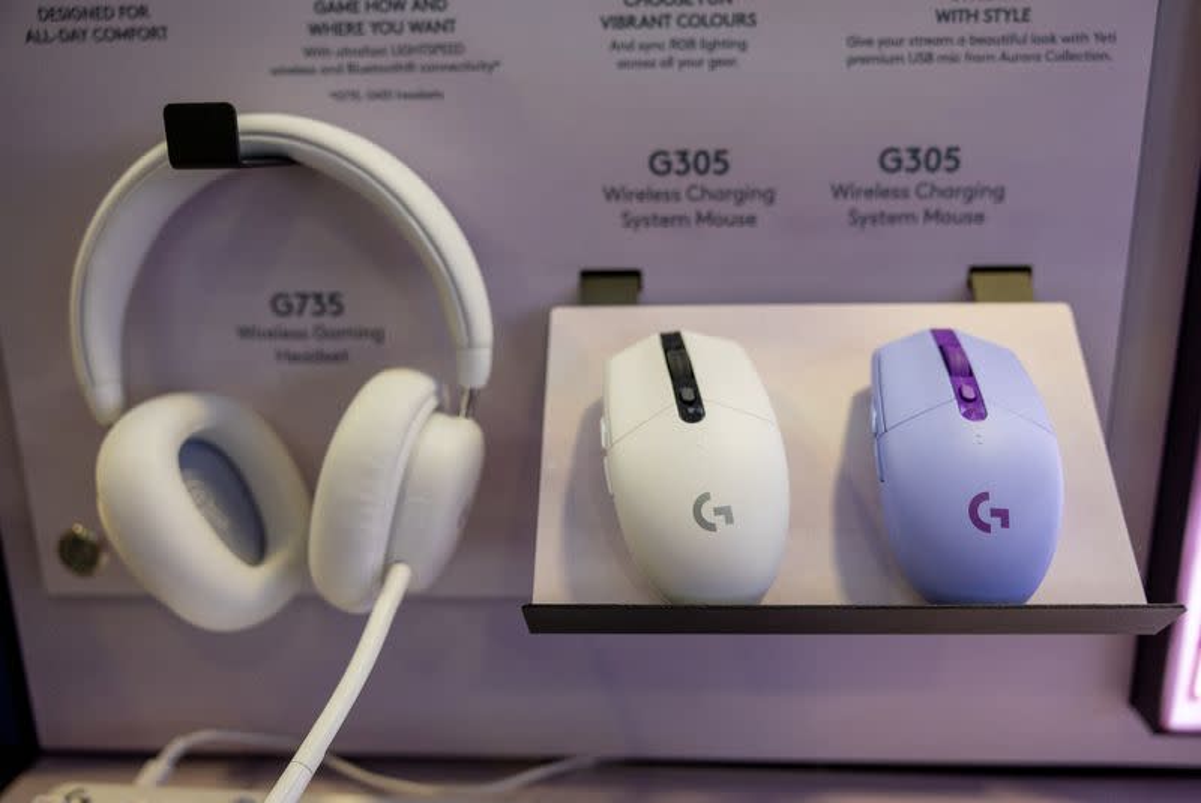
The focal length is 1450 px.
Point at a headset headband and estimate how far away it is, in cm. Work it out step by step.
Location: (305, 147)
Opposite edges: (77, 261), (455, 225)
Apparent span = √((455 - 77)² + (261 - 225)²) = 380 px
Actual span ≈ 14.1 cm
Distance = focal length · actual span / apparent span = 1450 · 14.1 / 380 = 53.8 cm
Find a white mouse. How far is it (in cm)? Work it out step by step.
Location: (697, 467)
Opposite edges: (667, 332), (727, 602)
Apparent span = √((727 - 667)² + (602 - 332)²) = 277 px
Actual span ≈ 9.2 cm
Distance = focal length · actual span / apparent span = 1450 · 9.2 / 277 = 48.2 cm
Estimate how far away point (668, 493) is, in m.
0.47
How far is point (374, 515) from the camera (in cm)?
51.5
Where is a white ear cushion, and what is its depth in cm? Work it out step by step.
Location: (364, 485)
Opposite edges: (331, 602), (400, 368)
Apparent span = √((400 - 331)² + (602 - 368)²) = 244 px
Actual span ≈ 8.7 cm
Distance = focal length · actual span / apparent span = 1450 · 8.7 / 244 = 51.7 cm
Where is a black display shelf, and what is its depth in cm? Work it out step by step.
Location: (845, 617)
Opposite edges: (526, 617), (1174, 617)
Apparent span = 1174 - 526 = 648 px
Actual span ≈ 21.5 cm
Distance = focal length · actual span / apparent span = 1450 · 21.5 / 648 = 48.1 cm
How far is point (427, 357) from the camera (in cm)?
58.3
